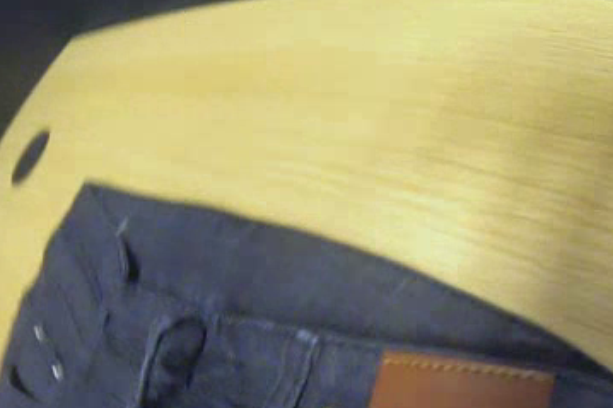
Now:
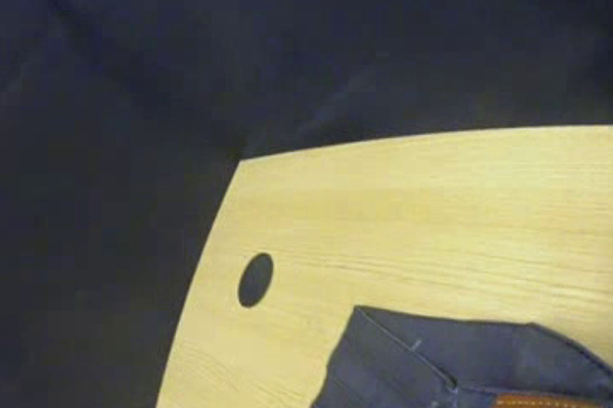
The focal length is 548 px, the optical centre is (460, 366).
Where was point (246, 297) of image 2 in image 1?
[18, 177]
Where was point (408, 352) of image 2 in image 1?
[112, 235]
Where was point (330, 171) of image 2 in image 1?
[133, 44]
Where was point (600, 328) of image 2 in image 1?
[318, 213]
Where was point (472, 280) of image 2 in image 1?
[202, 153]
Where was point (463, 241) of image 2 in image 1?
[212, 110]
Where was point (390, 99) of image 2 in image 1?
out of view
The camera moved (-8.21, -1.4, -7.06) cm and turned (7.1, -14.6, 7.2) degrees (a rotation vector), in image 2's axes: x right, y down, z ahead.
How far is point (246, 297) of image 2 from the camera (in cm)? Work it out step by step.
Match in image 1: (18, 177)
Lens distortion: too large to triangulate
Depth by eye ≈ 47.5 cm
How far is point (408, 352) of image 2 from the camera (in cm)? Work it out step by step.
Match in image 1: (112, 235)
Lens distortion: too large to triangulate
Depth by eye ≈ 34.0 cm
